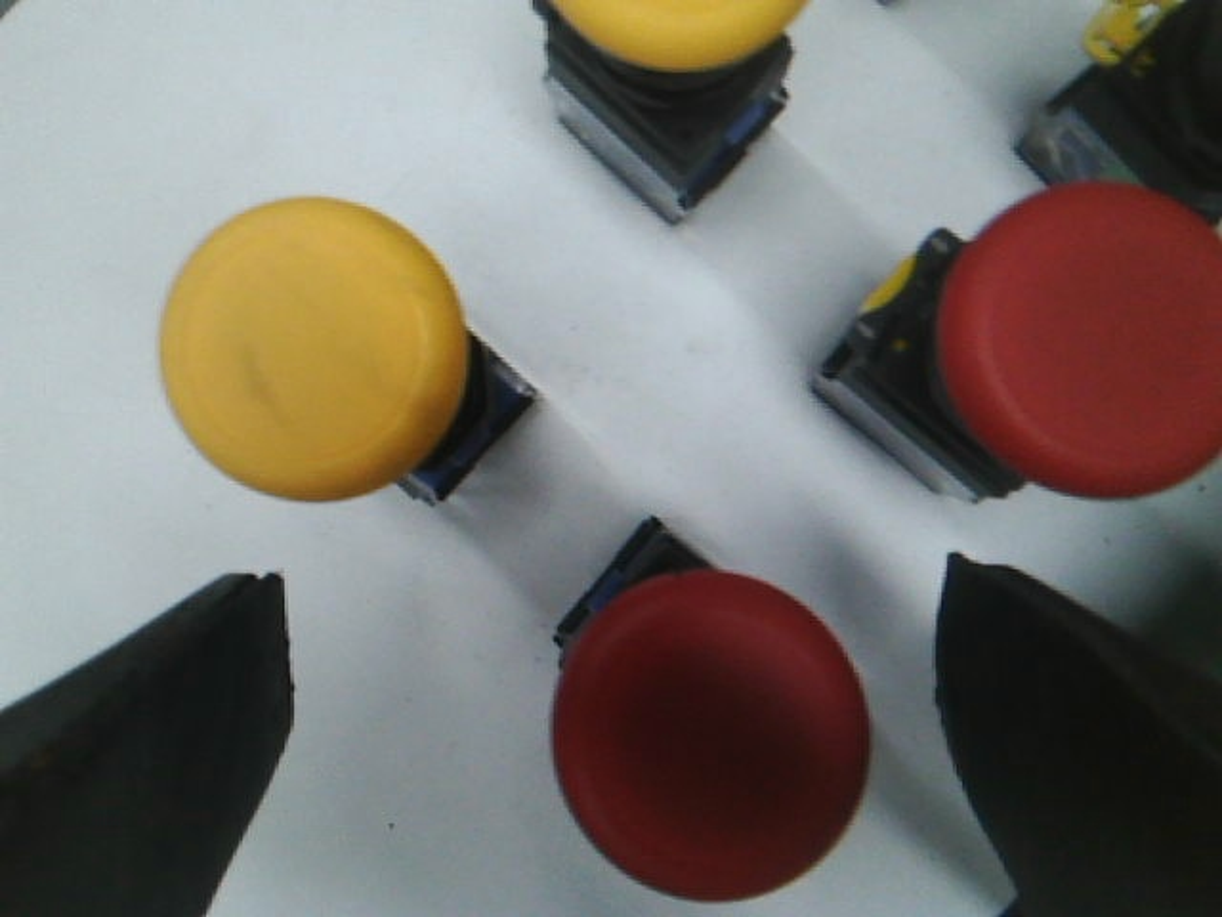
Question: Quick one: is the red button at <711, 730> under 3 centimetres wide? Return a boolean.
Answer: false

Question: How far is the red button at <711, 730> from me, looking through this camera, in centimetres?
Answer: ~11.4 centimetres

